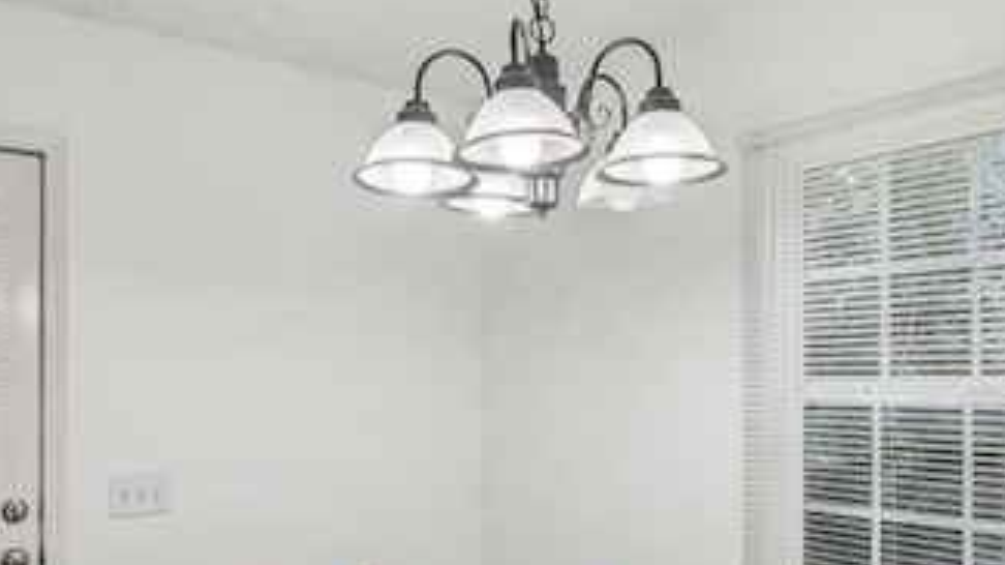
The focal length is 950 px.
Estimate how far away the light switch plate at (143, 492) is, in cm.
282.2
